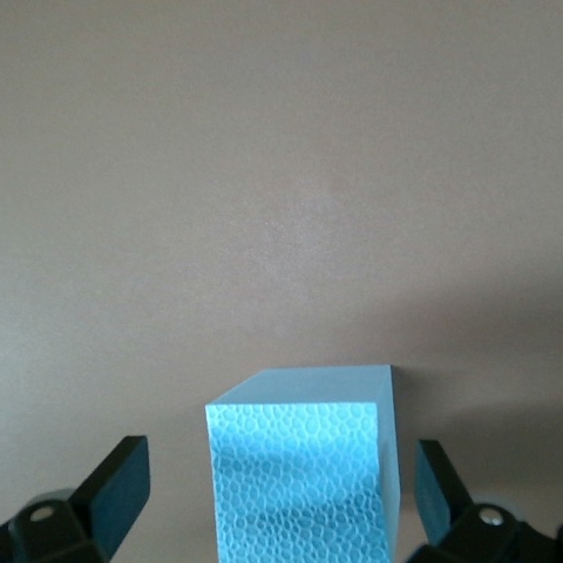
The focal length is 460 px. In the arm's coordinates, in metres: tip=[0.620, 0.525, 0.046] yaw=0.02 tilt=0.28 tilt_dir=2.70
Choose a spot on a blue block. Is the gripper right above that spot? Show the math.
Blue block: at (300, 468)
Going straight down, the gripper lands at: (286, 448)
Offset right in the picture ≈ 0.009 m
Offset up in the picture ≈ -0.001 m
Picture right, in the arm's axes = (cos(yaw), sin(yaw)) = (cos(0.02), sin(0.02)) = (1.000, 0.020)
Picture up, in the arm's axes = (-sin(yaw), cos(yaw)) = (-0.020, 1.000)
Move = offset right * picture right + offset up * picture up = 0.009 * (1.000, 0.020) + (-0.001) * (-0.020, 1.000) = (0.009, -0.001) m
New position = tip + move = (0.620, 0.525) + (0.009, -0.001) = (0.629, 0.524) m
Distance to move = sqrt(0.009^2 + (-0.001)^2) = 0.009 m
Lined up (within 0.02 m)? 0.009 < 0.02, so yes
